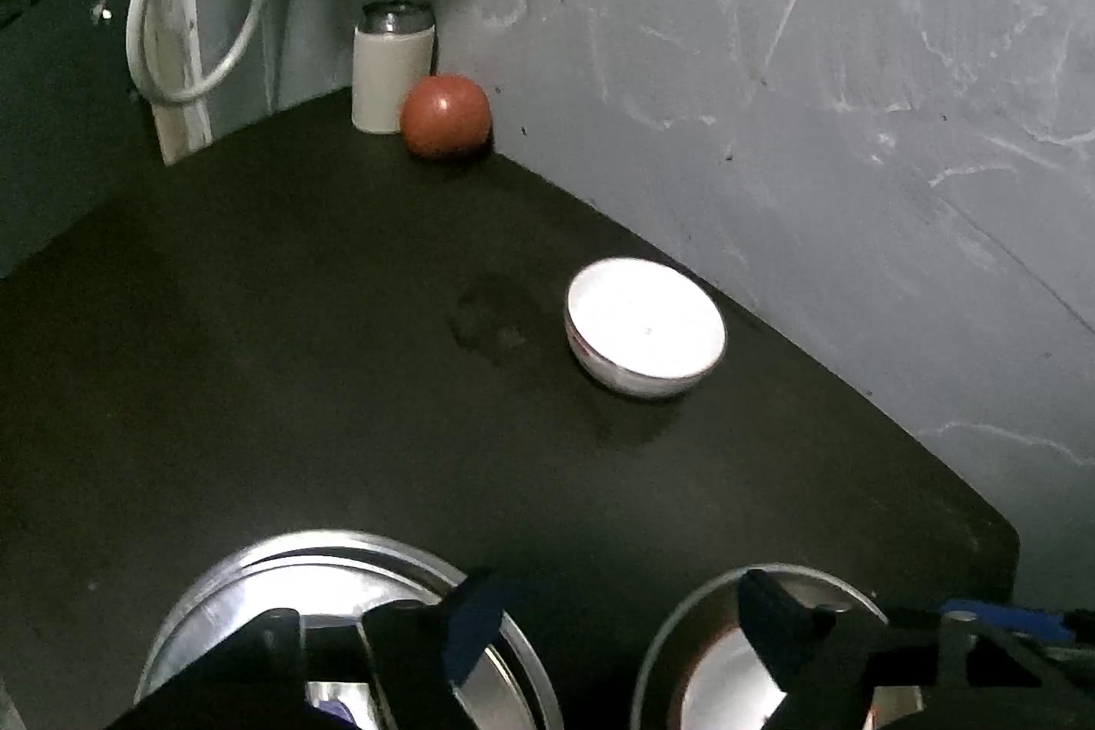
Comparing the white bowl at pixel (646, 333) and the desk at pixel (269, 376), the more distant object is the white bowl.
